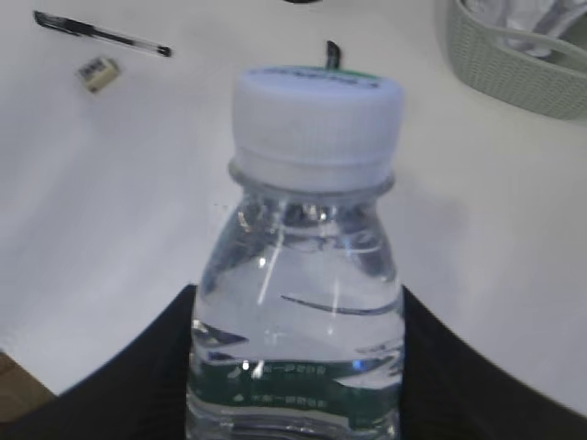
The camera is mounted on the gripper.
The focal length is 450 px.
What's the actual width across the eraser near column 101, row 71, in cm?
The span of the eraser near column 101, row 71 from edge to edge is 3.4 centimeters.
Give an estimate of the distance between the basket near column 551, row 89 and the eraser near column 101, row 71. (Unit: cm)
A string stretched from the basket near column 551, row 89 to the eraser near column 101, row 71 would measure 37.0 centimeters.
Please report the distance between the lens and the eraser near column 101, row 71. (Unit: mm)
The depth of the eraser near column 101, row 71 is 413 millimeters.
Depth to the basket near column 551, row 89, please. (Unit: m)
The basket near column 551, row 89 has a depth from the camera of 0.313 meters.
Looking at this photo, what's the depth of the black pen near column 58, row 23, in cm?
The camera sees the black pen near column 58, row 23 at a depth of 44.9 centimeters.
